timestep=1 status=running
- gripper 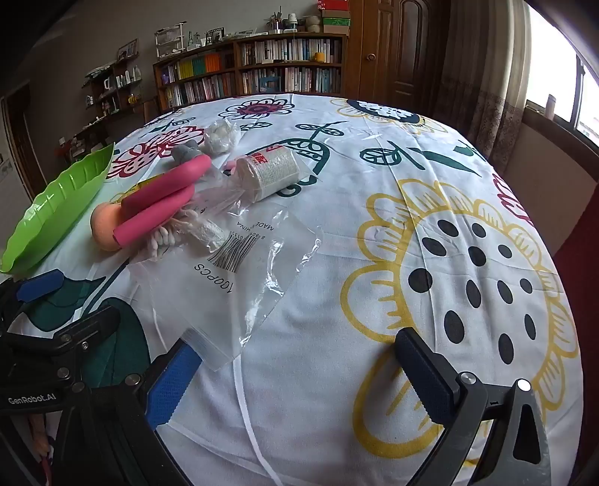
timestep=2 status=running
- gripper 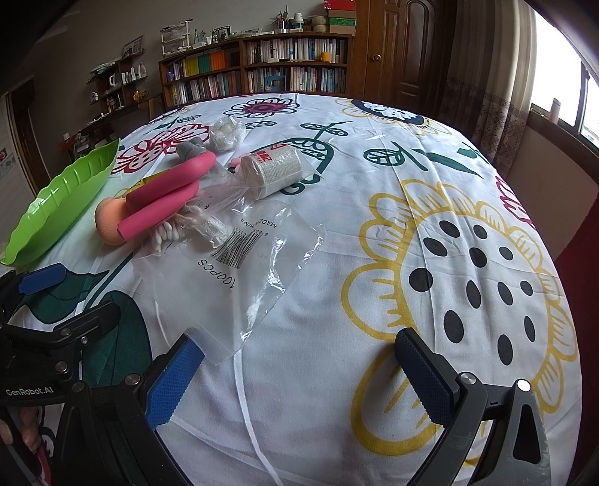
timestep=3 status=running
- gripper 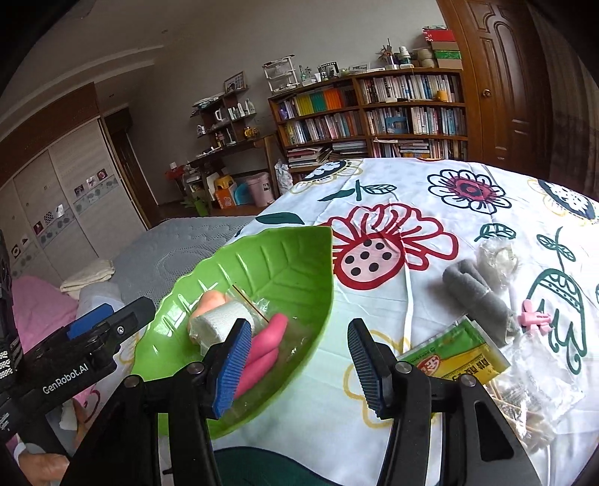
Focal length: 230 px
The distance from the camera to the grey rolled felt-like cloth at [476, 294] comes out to 15 cm.
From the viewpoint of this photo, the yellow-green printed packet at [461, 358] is 12 cm away.
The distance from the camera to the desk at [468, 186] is 29 cm.
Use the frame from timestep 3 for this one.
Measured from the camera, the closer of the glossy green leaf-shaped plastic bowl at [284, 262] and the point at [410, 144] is the glossy green leaf-shaped plastic bowl at [284, 262].
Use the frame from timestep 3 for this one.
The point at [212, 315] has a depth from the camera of 16 cm.
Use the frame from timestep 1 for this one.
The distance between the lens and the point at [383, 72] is 130 cm.
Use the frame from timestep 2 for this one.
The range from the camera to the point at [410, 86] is 134 cm.
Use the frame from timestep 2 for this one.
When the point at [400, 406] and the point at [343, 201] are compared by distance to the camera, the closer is the point at [400, 406].
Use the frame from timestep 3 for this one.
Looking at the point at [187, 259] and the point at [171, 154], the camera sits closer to the point at [187, 259].
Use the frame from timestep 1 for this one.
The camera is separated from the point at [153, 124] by 40 cm.
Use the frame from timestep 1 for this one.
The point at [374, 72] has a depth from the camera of 131 cm.
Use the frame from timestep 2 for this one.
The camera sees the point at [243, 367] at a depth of 10 cm.
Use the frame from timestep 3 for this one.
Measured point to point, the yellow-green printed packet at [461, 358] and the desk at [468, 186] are 31 cm apart.
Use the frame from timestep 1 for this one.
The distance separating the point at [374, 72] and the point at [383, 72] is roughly 8 cm.
